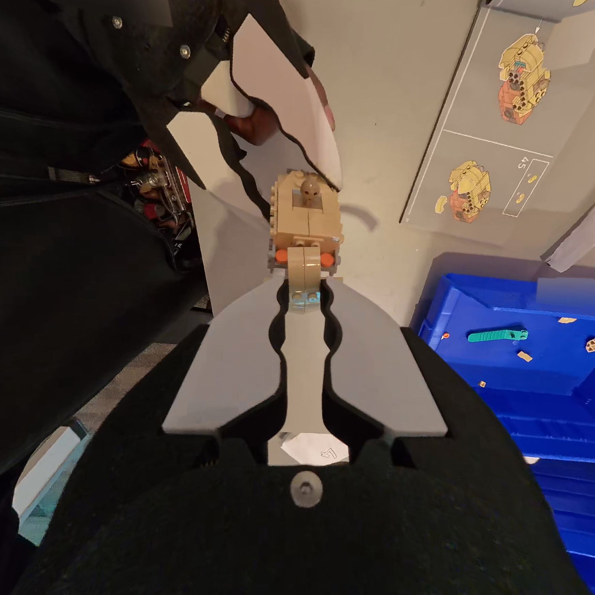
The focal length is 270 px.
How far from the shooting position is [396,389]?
72 mm

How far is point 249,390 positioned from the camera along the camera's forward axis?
7.2cm

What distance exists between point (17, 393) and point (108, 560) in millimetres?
277

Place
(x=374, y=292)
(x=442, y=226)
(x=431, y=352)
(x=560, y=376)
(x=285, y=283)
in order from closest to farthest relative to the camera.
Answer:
(x=431, y=352), (x=285, y=283), (x=442, y=226), (x=374, y=292), (x=560, y=376)

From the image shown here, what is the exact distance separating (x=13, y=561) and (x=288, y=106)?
0.428 metres

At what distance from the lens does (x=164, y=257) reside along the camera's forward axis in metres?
0.367

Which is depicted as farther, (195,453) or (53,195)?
(53,195)

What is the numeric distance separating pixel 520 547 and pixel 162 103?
22.6cm

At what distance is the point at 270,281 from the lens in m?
0.120

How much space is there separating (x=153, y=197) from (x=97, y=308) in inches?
6.30

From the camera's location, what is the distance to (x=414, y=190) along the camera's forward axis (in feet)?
0.947

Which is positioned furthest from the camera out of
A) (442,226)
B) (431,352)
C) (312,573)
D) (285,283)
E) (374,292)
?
(374,292)

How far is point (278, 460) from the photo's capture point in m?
0.691

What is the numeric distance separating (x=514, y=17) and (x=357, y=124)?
0.139 meters

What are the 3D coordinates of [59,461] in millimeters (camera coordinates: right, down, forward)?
(-1548, 1074, 1836)

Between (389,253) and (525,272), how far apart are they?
0.170m

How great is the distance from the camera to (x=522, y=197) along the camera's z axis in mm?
285

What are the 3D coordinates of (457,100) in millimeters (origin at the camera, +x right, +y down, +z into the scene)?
(148, -181, 249)

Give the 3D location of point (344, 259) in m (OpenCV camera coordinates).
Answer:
(0.060, -0.047, 0.337)

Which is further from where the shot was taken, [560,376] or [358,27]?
[560,376]

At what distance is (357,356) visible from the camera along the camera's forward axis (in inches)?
3.26

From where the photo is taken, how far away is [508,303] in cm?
25.0
